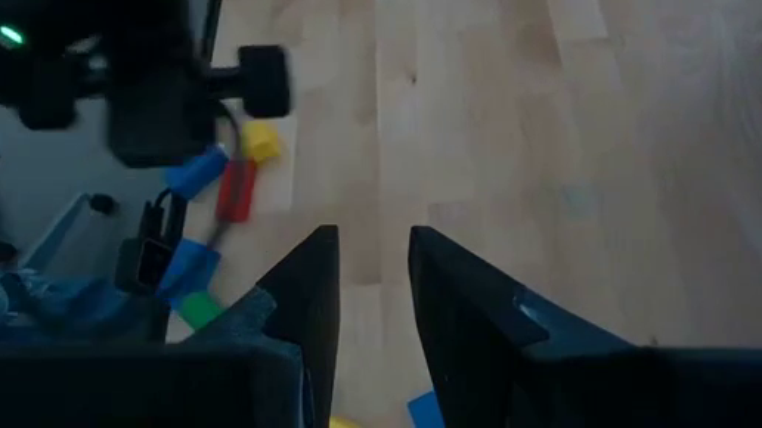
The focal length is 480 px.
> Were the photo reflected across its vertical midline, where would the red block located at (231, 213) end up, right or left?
right
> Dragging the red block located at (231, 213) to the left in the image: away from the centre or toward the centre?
away from the centre
